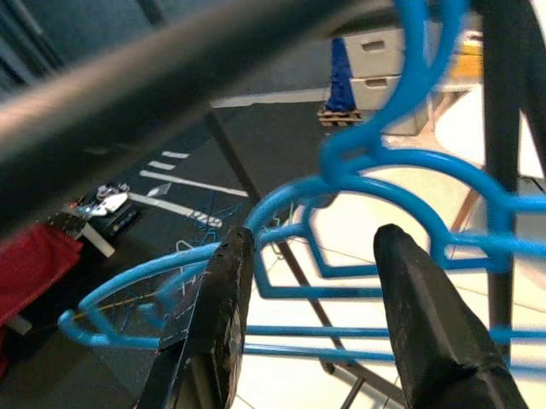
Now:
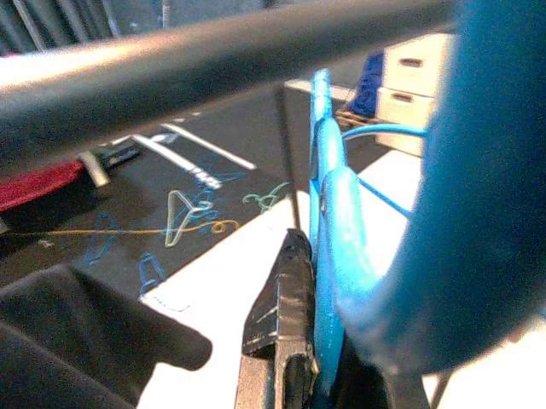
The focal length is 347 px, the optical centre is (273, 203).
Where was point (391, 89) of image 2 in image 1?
[362, 78]
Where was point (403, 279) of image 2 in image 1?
moved
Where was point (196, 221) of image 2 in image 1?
hidden
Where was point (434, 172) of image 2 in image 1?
moved
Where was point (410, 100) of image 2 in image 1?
[385, 82]
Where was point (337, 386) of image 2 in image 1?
moved
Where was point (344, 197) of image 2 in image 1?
moved
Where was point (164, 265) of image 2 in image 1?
hidden
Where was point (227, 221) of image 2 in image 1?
hidden
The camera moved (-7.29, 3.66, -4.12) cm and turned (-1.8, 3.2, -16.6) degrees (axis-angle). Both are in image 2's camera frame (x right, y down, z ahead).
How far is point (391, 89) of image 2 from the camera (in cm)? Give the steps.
Same point in image 1: (362, 78)
Lens distortion: small
Corrected for the turn = (362, 78) rotated by (1.8, -3.2, 16.6) degrees = (376, 96)
Shift in x = 376 - 391 = -15 px
Pixels from centre = 376 - 273 = 103 px
Depth = (focal length * move right - pixels from centre * move ahead) / shift = (347 * (-7.29) - 103 * (-4.12)) / (-15) = (-2529.63 - (-424.36)) / (-15) = -2105.27 / (-15) = 140.4 cm
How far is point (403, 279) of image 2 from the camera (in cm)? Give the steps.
Same point in image 1: it moved, so can't triangulate
Estimated depth ~ 6.2 cm
